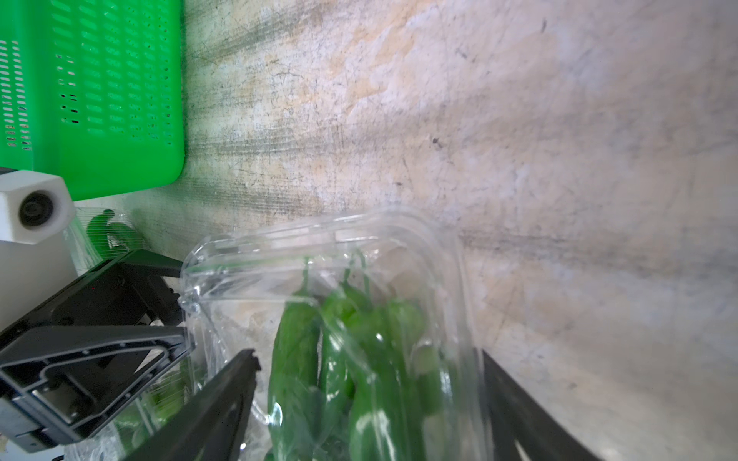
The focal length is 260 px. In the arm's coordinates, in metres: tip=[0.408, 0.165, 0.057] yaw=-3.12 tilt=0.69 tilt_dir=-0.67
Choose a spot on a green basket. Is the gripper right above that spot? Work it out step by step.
Green basket: pixel (90, 77)
Where the gripper would land: (410, 321)
Gap right in the picture: about -0.200 m
Gap up in the picture: about 0.135 m
Picture right, in the arm's axes = (cos(yaw), sin(yaw)) = (cos(-3.12), sin(-3.12)) = (-1.000, -0.022)
Picture up, in the arm's axes = (-sin(yaw), cos(yaw)) = (0.022, -1.000)
Move = gap right * picture right + gap up * picture up = -0.200 * (-1.000, -0.022) + 0.135 * (0.022, -1.000) = (0.203, -0.131) m
Target = tip + move = (0.408, 0.165) + (0.203, -0.131) = (0.611, 0.034) m
Distance to move = sqrt(0.203^2 + (-0.131)^2) = 0.242 m
Lined up (within 0.02 m)? 0.242 >= 0.02, so no
